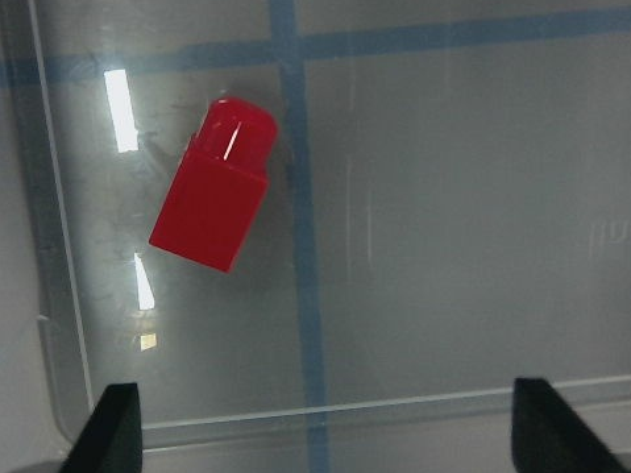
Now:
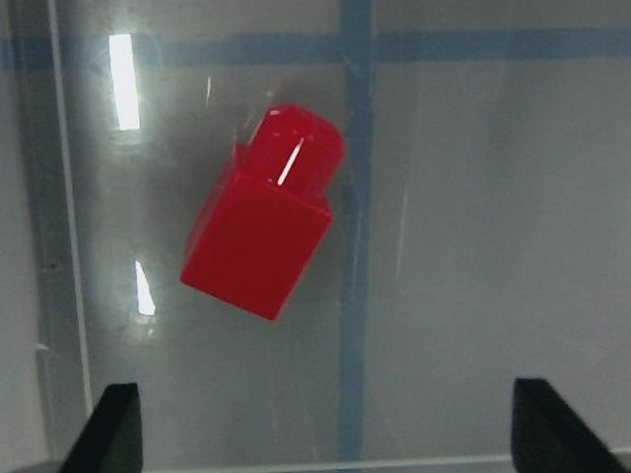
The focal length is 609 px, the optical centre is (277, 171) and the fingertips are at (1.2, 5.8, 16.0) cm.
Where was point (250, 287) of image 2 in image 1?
[207, 242]
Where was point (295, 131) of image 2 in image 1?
[234, 117]
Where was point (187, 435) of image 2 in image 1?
[175, 388]
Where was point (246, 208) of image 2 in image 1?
[199, 179]
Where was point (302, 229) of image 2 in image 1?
[244, 194]
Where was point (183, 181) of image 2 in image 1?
[154, 167]
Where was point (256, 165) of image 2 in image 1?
[205, 147]
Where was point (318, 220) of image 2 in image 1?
[256, 186]
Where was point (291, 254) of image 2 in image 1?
[238, 215]
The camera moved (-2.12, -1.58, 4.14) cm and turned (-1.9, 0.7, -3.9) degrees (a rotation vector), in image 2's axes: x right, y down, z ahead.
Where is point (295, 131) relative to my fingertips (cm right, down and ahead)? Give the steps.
Same point in image 1: (234, 117)
Lens distortion: small
With the camera's turn undone = (234, 117) rotated by (1.9, -0.7, 3.9) degrees = (231, 93)
Parallax in x = 231 − 295 = -64 px
Pixels from centre = 231 − 277 = -46 px
Depth = (focal length × move right − pixels from centre × move ahead) ÷ parallax = (609 × (-2.12) − (-46) × 4.14) ÷ (-64) = (-1291.08 − (-190.44)) ÷ (-64) = -1100.64 ÷ (-64) = 17.2 cm
Right of the camera = (x − centre x) × depth ÷ focal length = (295 − 277) × 17.2 ÷ 609 = 0.5 cm
Down from the camera = (y − centre y) × depth ÷ focal length = (131 − 171) × 17.2 ÷ 609 = -1.1 cm
Offset = (right, down, depth) − fingertips = (0.5, -1.1, 17.2) − (1.2, 5.8, 16.0) = (-0.7, -6.9, 1.2) cm
Between the fingers? no
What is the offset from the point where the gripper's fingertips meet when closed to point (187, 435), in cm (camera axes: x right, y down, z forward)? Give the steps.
Same point in image 1: (175, 388)
Lens distortion: small
With the camera's turn undone = (175, 388) rotated by (1.9, -0.7, 3.9) degrees = (155, 358)
Parallax in y = 358 − 435 = -77 px
Pixels from centre = 358 − 171 = 187 px
Depth = (focal length × move down − pixels from centre × move ahead) ÷ parallax = (609 × (-1.58) − 187 × 4.14) ÷ (-77) = (-962.22 − 774.18) ÷ (-77) = -1736.4 ÷ (-77) = 22.6 cm
Right of the camera = (x − centre x) × depth ÷ focal length = (187 − 277) × 22.6 ÷ 609 = -3.3 cm
Down from the camera = (y − centre y) × depth ÷ focal length = (435 − 171) × 22.6 ÷ 609 = 9.8 cm
Offset = (right, down, depth) − fingertips = (-3.3, 9.8, 22.6) − (1.2, 5.8, 16.0) = (-4.5, 4.0, 6.6) cm
Between the fingers? no
